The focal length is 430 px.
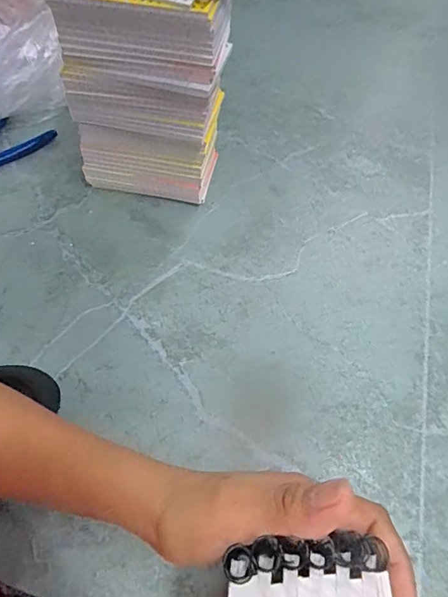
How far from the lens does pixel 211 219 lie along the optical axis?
0.474m

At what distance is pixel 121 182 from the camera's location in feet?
1.585

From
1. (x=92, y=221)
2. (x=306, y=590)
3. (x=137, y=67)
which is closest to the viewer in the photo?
(x=306, y=590)

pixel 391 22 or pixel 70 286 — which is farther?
pixel 391 22

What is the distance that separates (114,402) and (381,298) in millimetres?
269

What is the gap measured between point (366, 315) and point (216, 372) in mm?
156

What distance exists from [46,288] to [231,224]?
0.658ft

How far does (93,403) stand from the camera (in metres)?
0.363

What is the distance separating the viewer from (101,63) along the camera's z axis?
14.58 inches

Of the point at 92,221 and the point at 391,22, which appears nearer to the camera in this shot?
the point at 92,221

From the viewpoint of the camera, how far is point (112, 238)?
457 millimetres

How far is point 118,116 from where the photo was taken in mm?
409

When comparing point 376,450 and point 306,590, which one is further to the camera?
point 376,450

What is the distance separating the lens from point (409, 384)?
38.6cm

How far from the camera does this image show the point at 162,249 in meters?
0.450

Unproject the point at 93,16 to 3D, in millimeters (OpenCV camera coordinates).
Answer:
(-107, -231, 338)

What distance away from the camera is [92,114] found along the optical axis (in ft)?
1.368

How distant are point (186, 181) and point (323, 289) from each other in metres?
0.185

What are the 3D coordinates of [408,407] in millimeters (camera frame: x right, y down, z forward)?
(154, 91, 375)

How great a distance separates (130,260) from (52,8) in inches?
9.03

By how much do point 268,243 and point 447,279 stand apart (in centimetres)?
18.3

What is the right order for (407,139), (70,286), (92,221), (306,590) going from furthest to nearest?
1. (407,139)
2. (92,221)
3. (70,286)
4. (306,590)

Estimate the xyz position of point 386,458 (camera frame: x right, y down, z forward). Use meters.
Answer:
(0.127, 0.125, 0.353)
